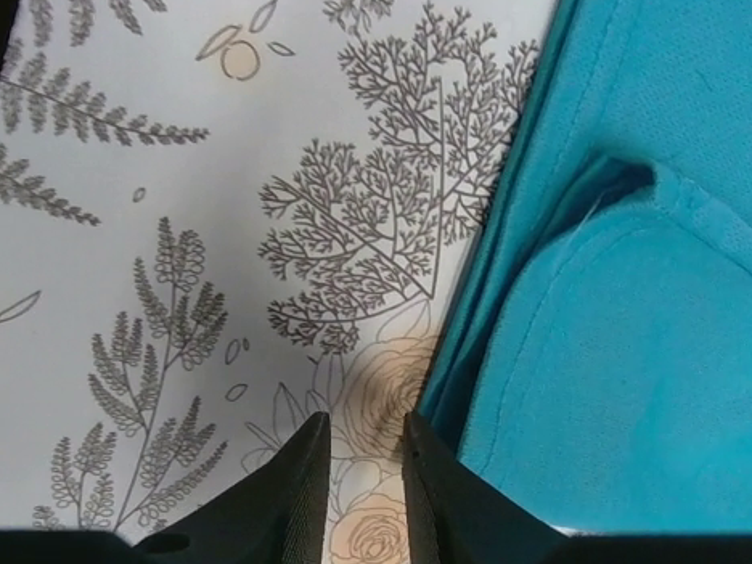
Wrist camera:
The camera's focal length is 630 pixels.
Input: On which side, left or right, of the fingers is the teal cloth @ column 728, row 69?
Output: right
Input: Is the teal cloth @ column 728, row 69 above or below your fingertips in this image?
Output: above
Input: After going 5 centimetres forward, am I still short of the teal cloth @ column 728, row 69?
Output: yes
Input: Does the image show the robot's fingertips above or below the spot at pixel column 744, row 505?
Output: above
